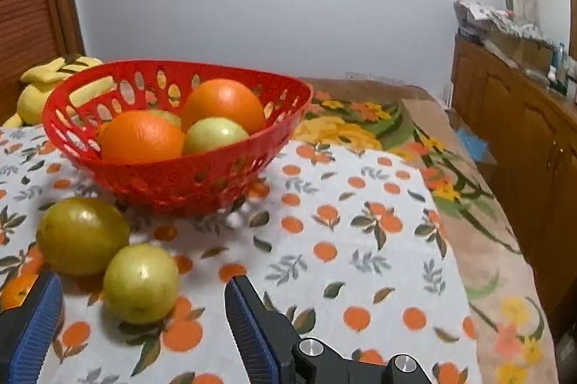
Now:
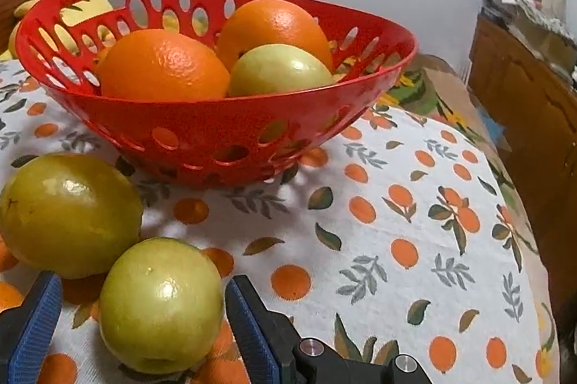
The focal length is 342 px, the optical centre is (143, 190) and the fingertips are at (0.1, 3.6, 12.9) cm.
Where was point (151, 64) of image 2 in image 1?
[132, 138]
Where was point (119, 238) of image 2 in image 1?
[115, 246]
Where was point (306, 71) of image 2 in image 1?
[230, 135]
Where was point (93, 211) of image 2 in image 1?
[99, 229]
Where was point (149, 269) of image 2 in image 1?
[131, 257]
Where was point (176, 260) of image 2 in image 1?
[147, 252]
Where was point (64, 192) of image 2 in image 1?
[81, 218]
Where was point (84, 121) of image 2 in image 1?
[91, 176]
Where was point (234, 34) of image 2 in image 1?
[191, 109]
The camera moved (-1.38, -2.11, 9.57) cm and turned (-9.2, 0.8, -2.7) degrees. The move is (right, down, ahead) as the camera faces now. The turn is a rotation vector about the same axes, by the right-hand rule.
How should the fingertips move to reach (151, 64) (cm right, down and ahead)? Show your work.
Match in image 1: (132, 138)
Lens distortion: too large to triangulate
Estimated depth ~ 17.1 cm
Right of the camera ~ 0.4 cm
Down from the camera ~ -6.6 cm
From the fingertips = (right, down, depth) - fingertips = (0.4, -6.6, 17.1) - (0.1, 3.6, 12.9) = (0.3, -10.2, 4.2) cm
If I closed now, would that point be between the fingertips? no
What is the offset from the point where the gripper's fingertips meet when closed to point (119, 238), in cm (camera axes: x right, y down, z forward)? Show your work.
Match in image 1: (115, 246)
Lens distortion: small
Without the rotation = (115, 246) rotated by (9.2, -0.8, 2.7) degrees = (109, 189)
Shift in y = 189 - 238 = -49 px
Pixels from centre = 189 - 190 = -1 px
Depth = (focal length * move down - pixels from centre * move ahead) / shift = (342 * (-2.11) - (-1) * 9.57) / (-49) = (-721.62 - (-9.57)) / (-49) = -712.05 / (-49) = 14.5 cm
Right of the camera = (x - centre x) * depth / focal length = (119 - 143) * 14.5 / 342 = -1.0 cm
Down from the camera = (y - centre y) * depth / focal length = (238 - 190) * 14.5 / 342 = 2.0 cm
From the fingertips = (right, down, depth) - fingertips = (-1.0, 2.0, 14.5) - (0.1, 3.6, 12.9) = (-1.1, -1.6, 1.6) cm
If I closed now, would that point be between the fingertips? no
